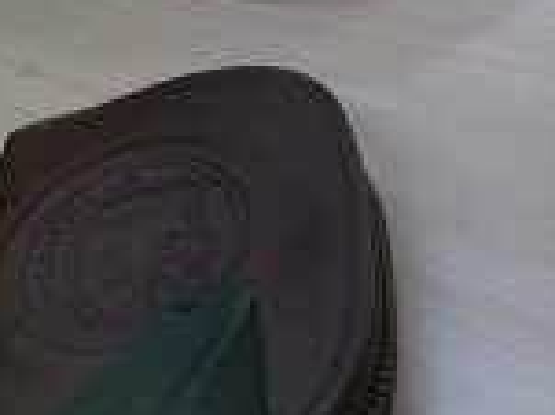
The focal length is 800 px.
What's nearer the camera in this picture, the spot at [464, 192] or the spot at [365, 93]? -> the spot at [464, 192]
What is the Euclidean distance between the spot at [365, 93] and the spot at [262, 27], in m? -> 0.046 m
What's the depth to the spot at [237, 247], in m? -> 0.160 m
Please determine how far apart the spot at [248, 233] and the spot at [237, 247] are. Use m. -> 0.004 m
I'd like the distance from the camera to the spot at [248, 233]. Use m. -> 0.162 m
